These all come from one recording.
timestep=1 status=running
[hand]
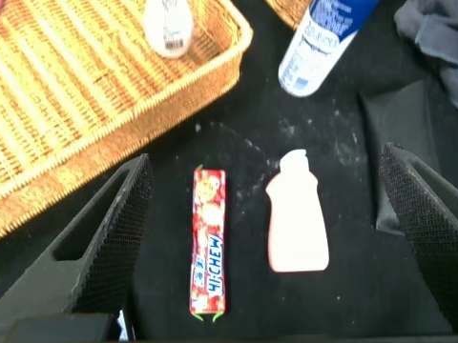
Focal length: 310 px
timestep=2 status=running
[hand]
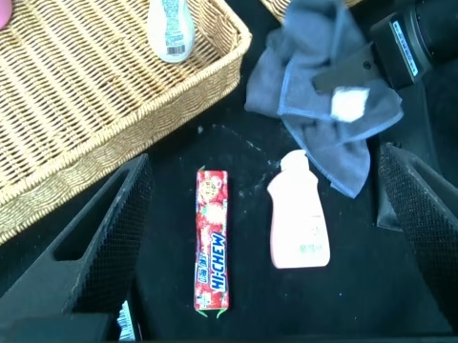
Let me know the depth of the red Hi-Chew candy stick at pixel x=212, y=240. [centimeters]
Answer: 28 cm
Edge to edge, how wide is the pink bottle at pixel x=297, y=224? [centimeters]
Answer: 5 cm
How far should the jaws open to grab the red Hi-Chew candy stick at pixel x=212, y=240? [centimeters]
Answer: 3 cm
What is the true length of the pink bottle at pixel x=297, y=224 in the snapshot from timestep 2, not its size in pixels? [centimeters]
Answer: 11 cm
